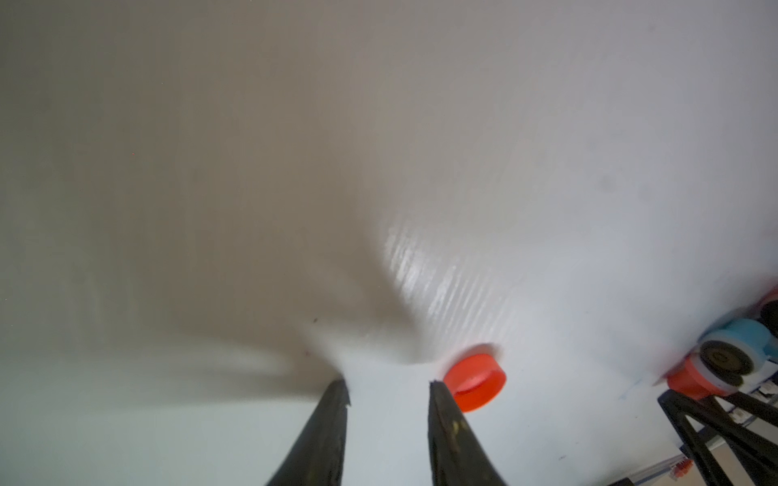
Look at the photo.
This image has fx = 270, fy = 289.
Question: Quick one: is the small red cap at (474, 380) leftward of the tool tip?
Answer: no

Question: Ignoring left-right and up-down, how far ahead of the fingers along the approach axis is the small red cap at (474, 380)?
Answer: Approx. 0.014m.

